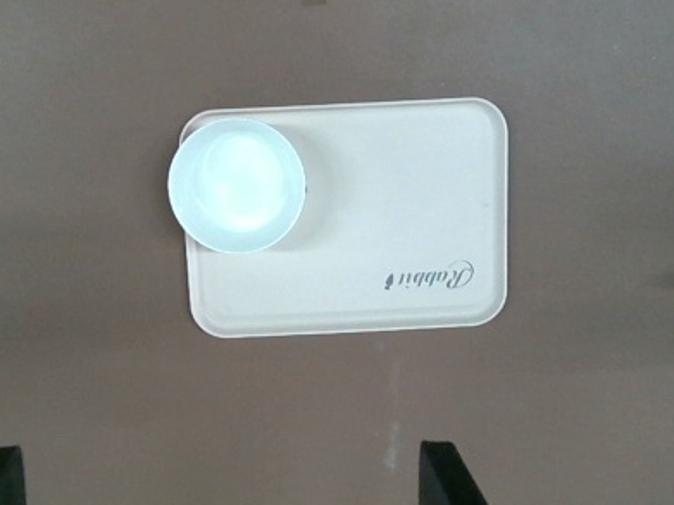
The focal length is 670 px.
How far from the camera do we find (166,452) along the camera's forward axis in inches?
26.69

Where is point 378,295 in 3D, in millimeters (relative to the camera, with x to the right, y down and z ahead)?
(38, 41, 663)

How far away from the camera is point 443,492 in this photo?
134 millimetres

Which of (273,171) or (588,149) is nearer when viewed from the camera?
(273,171)

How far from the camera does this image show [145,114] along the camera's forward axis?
1.977ft

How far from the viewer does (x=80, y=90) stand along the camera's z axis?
0.591 meters

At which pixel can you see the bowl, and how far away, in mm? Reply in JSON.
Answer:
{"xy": [238, 181], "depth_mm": 606}

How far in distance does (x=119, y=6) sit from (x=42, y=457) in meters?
0.454

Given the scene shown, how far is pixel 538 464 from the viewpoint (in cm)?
72.0

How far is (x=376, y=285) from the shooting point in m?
0.660

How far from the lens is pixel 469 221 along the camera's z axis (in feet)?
2.152

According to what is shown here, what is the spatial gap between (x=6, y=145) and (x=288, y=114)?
0.269m

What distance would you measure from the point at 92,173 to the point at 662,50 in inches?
21.51

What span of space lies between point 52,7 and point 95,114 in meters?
0.104

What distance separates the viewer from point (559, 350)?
696 mm

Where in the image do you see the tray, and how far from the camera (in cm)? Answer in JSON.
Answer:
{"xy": [400, 214], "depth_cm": 64.8}

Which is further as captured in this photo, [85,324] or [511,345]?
[511,345]

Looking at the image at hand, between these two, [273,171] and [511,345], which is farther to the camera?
[511,345]

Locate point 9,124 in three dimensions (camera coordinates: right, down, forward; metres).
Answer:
(-0.307, -0.119, 0.591)
